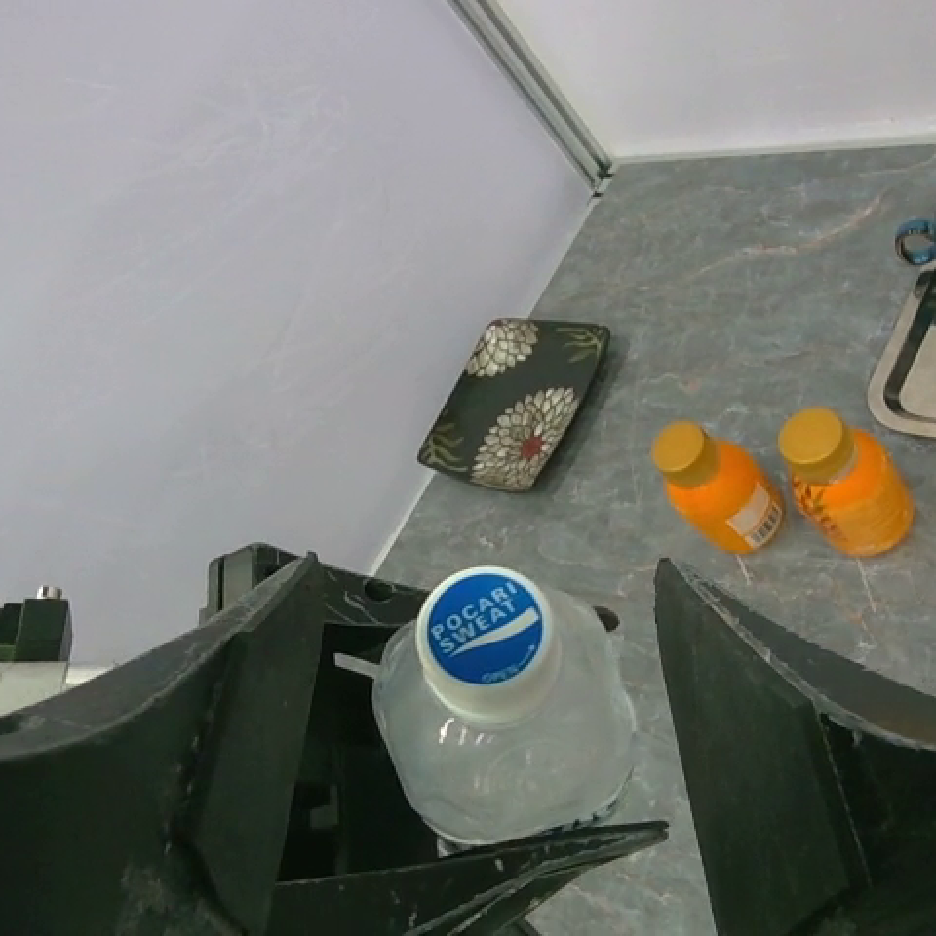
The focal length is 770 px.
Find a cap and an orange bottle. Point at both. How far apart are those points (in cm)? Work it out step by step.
Cap: at (818, 443), depth ≈ 44.4 cm
Orange bottle: at (722, 492), depth ≈ 51.4 cm
Gap in the image plane ≈ 4.7 cm
Depth gap = 51.4 - 44.4 = 7.0 cm
Distance = √(gap in the image plane² + depth gap²) = √(4.7² + 7.0²) = 8.4 cm
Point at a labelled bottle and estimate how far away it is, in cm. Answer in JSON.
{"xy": [500, 702], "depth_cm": 16.5}
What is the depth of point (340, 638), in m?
0.227
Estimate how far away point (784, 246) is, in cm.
68.9
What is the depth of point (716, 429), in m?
0.642
